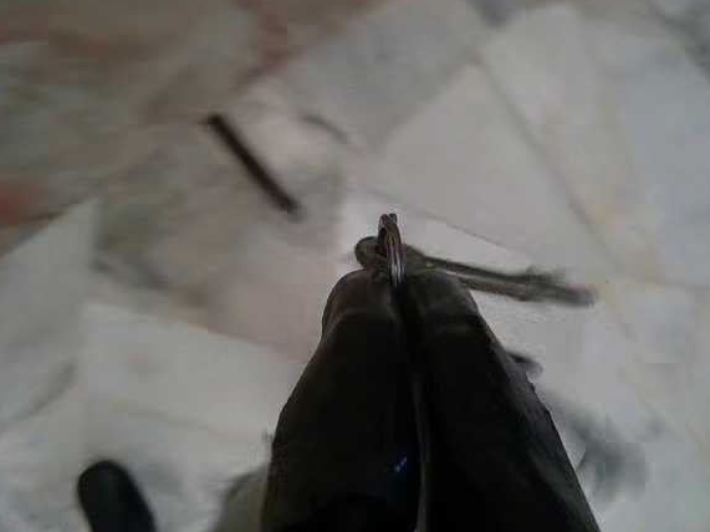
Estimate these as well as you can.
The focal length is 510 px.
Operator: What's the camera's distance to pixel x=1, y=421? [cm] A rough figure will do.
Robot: Pixel x=1, y=421 has a depth from the camera of 65 centimeters.
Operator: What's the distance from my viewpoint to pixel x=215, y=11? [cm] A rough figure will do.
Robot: Relative to the camera, pixel x=215, y=11 sits at a depth of 30 centimeters.
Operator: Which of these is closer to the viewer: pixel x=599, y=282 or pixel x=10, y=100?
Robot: In the depth comparison of pixel x=599, y=282 and pixel x=10, y=100, the closer one is pixel x=10, y=100.
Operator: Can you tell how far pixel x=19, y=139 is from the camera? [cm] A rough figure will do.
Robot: In this image, the depth of pixel x=19, y=139 is roughly 29 centimeters.
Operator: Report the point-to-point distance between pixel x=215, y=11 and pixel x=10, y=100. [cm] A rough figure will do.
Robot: The straight-line distance between pixel x=215, y=11 and pixel x=10, y=100 is 12 centimeters.
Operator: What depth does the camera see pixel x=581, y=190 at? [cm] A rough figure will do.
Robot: Along the camera's viewing axis, pixel x=581, y=190 is 67 centimeters out.
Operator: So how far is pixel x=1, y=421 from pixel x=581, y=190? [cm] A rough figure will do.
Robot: From pixel x=1, y=421 to pixel x=581, y=190 it is 82 centimeters.
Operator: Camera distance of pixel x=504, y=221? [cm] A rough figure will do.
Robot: The depth of pixel x=504, y=221 is 65 centimeters.
